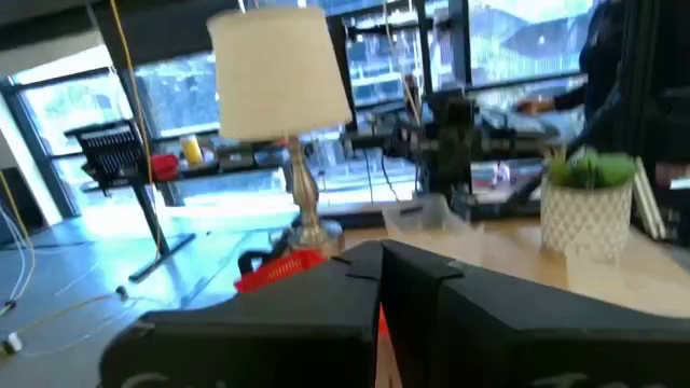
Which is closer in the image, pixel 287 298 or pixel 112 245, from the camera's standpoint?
pixel 287 298

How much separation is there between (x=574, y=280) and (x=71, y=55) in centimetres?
418.2

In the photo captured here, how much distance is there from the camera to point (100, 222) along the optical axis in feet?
11.573

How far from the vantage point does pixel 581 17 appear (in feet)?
9.202

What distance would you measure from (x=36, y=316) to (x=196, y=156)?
1336 millimetres

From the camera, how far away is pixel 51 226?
3646mm

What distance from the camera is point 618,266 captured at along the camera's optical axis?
56.4 cm

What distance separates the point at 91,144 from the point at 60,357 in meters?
1.126

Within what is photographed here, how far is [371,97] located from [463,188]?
248.2cm

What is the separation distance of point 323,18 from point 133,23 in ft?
10.922

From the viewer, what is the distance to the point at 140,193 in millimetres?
2285

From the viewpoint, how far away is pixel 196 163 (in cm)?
224.1

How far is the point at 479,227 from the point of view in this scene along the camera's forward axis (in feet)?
2.514

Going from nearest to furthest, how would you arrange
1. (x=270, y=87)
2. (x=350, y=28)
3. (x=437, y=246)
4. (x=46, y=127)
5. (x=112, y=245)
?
(x=270, y=87), (x=437, y=246), (x=350, y=28), (x=112, y=245), (x=46, y=127)

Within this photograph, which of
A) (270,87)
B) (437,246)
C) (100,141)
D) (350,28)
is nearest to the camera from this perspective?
(270,87)

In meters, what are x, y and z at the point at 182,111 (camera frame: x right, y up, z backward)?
(-1.597, 0.824, -3.354)

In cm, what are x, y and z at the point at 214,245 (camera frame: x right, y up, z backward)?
(-103.4, -37.3, -268.5)

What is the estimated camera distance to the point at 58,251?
2.983 metres

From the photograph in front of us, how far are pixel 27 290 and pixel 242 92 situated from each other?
112.54 inches

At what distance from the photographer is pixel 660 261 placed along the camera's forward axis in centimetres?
55.8

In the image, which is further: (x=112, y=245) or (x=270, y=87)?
(x=112, y=245)

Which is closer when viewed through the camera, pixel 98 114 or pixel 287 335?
pixel 287 335

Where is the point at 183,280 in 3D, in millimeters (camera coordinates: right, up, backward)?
(-1056, -539, -2233)
